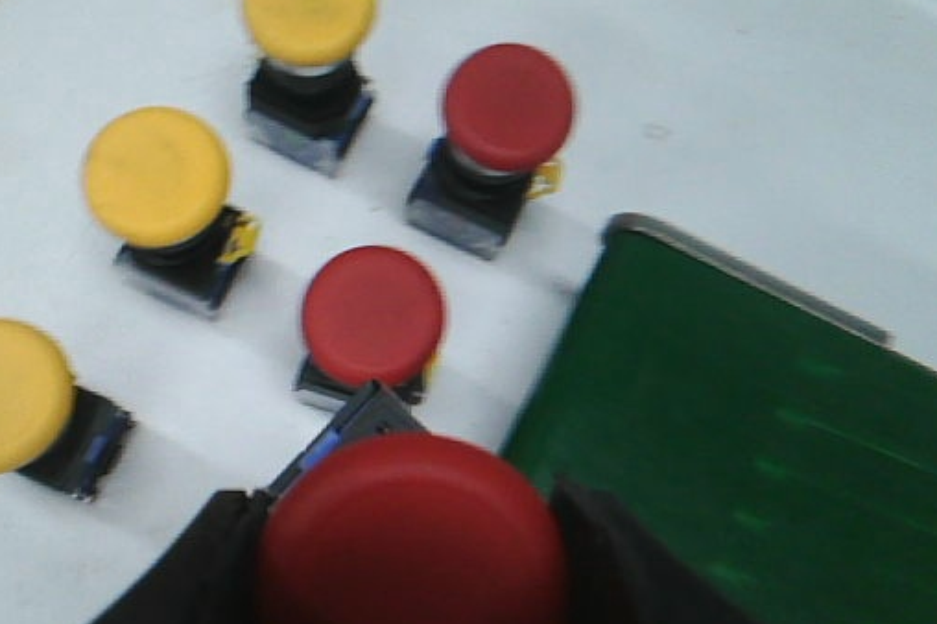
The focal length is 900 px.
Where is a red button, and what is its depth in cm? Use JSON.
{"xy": [506, 98], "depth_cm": 24.9}
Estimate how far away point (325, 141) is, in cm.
29.8
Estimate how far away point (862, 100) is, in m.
0.35
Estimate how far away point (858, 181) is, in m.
0.34
